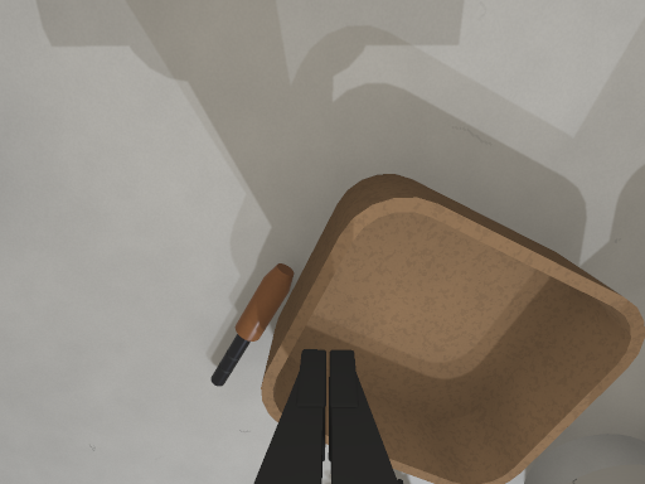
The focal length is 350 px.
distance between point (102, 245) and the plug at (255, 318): 6.4 cm
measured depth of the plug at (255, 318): 13.2 cm
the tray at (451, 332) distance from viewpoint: 14.2 cm
